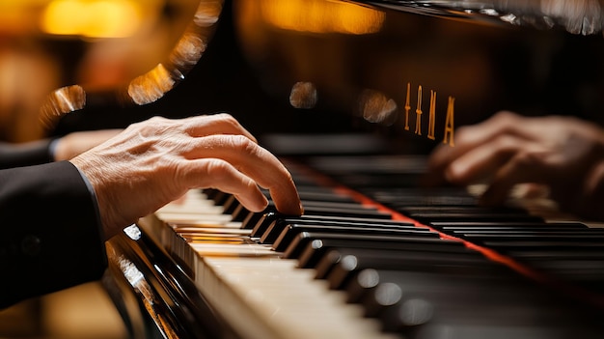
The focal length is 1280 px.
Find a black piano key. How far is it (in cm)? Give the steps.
Position in the image: (342, 229)
Edge pixels: (260, 239), (436, 233)
Span in the image = √((436 - 260)² + (239 - 233)²) = 176 px
Actual span ≈ 8.8 cm
Distance from the camera = focal length × actual span / span in the image = 1280 × 8.8 / 176 = 64.0 cm
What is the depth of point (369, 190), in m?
0.78
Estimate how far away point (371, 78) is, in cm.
80.6
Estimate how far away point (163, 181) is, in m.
0.69
